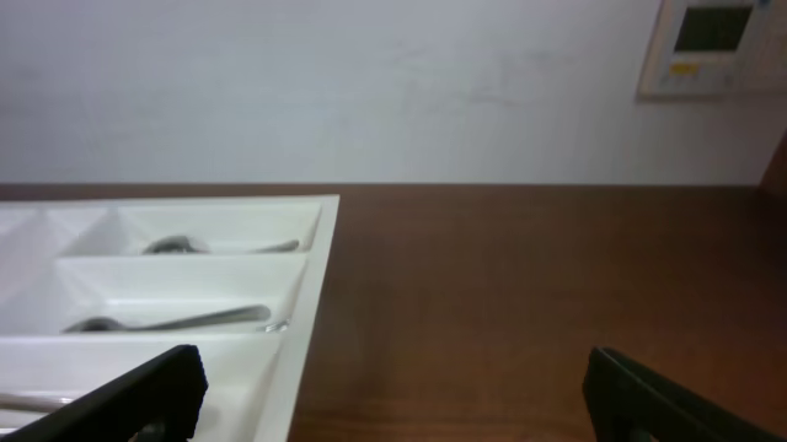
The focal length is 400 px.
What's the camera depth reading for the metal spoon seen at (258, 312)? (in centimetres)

37.1 cm

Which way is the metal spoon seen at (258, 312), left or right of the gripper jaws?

Left

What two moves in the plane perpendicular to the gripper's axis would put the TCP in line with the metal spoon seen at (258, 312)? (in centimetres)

Left: 12.4 cm and down: 16.2 cm

